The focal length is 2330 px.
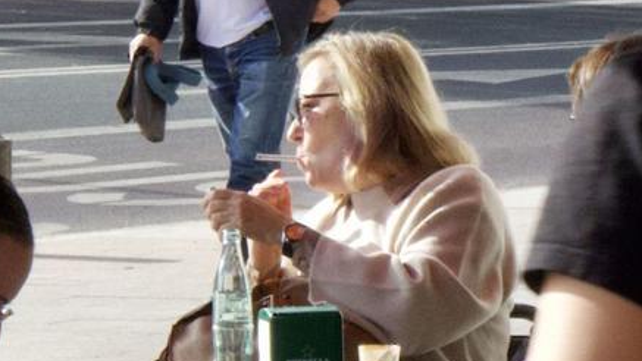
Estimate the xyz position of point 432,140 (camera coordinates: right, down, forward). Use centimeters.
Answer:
(26, -9, 540)

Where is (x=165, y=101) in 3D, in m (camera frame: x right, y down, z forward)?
(-0.58, -0.29, 8.70)

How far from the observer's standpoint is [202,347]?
527 cm

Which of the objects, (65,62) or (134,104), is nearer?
(134,104)

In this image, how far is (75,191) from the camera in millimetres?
11775

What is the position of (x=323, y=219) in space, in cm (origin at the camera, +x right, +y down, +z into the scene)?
(1, 9, 562)

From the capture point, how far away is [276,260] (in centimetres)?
558

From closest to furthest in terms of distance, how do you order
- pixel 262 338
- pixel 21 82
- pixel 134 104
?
pixel 262 338, pixel 134 104, pixel 21 82

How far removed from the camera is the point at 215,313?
516 centimetres

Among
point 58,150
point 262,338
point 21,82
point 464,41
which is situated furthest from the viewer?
point 464,41

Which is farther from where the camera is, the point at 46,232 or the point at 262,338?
the point at 46,232

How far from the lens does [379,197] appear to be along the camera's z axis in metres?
5.43

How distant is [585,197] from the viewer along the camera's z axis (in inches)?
67.2

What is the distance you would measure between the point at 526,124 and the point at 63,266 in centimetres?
463

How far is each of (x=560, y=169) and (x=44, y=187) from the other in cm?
1019

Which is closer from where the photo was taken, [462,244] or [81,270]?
[462,244]

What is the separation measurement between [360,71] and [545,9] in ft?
51.0

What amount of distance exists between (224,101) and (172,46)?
8233 mm

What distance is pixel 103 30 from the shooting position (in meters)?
18.6

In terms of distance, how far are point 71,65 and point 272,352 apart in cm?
1178

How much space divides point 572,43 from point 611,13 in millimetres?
2478

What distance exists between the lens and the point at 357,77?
17.8 ft

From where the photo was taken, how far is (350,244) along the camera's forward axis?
5439mm
